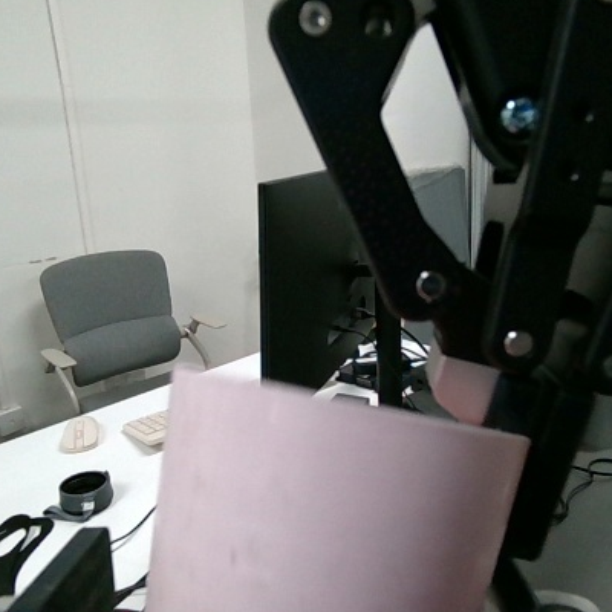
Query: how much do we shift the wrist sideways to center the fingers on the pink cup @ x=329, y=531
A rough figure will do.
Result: 1 cm right
